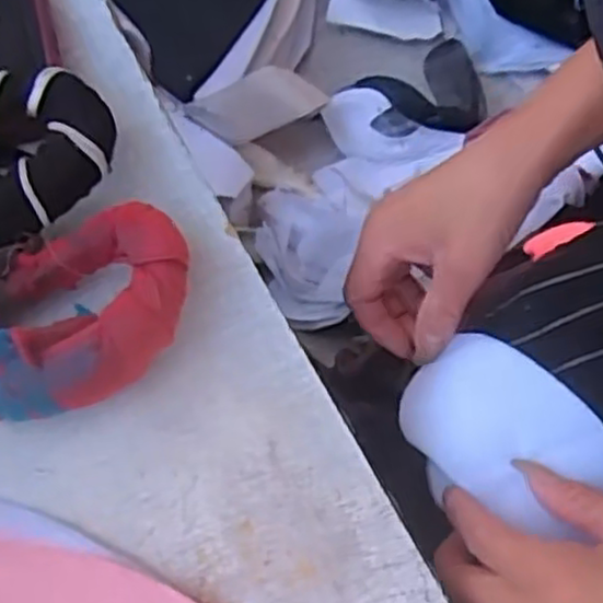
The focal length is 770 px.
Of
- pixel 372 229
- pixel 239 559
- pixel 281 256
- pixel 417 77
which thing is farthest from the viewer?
pixel 417 77

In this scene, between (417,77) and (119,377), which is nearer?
(119,377)

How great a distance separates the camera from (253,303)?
12.41 inches

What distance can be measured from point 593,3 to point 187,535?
289 mm

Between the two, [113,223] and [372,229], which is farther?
[372,229]

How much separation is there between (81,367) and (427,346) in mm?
182

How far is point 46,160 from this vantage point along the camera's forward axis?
300mm

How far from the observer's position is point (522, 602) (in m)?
0.280

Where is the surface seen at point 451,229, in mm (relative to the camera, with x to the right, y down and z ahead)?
(70, -32, 364)

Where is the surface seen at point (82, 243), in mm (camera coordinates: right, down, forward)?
(-82, -21, 297)

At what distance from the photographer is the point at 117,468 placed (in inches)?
11.59

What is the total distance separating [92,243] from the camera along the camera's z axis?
29.8 cm

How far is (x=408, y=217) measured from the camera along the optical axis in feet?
1.229

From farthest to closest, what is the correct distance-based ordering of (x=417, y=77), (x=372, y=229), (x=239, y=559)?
(x=417, y=77) → (x=372, y=229) → (x=239, y=559)

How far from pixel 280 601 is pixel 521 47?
68.3cm

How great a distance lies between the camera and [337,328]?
2.441 feet

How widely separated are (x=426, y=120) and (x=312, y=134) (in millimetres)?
114

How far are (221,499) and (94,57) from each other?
7.88 inches

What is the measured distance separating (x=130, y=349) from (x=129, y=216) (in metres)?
0.051

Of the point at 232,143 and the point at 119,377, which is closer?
the point at 119,377

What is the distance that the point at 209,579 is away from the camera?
0.281 metres

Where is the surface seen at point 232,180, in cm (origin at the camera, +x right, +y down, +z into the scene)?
(-6.5, -11.2, 75.3)

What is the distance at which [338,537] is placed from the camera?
28.5cm
